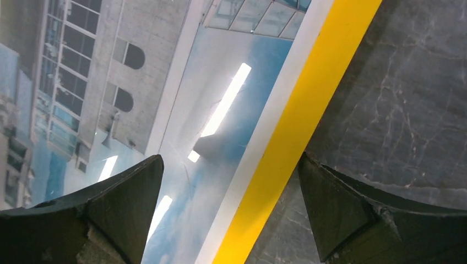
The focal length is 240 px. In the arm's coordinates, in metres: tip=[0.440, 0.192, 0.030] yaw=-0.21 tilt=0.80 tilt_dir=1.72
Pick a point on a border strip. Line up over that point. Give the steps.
Border strip: pixel (351, 15)
Spot straight below the gripper: (236, 154)
Gap right in the image ≈ 0.065 m
Gap up in the image ≈ 0.080 m
Image right, in the arm's axes = (cos(yaw), sin(yaw)) = (cos(-0.21), sin(-0.21)) = (0.978, -0.208)
Image up, in the arm's axes = (-sin(yaw), cos(yaw)) = (0.208, 0.978)
Move = gap right * image right + gap up * image up = 0.065 * (0.978, -0.208) + 0.080 * (0.208, 0.978) = (0.080, 0.065) m
Goal = tip + move = (0.440, 0.192) + (0.080, 0.065) = (0.520, 0.257) m
Distance to move = sqrt(0.080^2 + 0.065^2) = 0.103 m
Lined up already (within 0.02 m)? 0.103 >= 0.02, so no
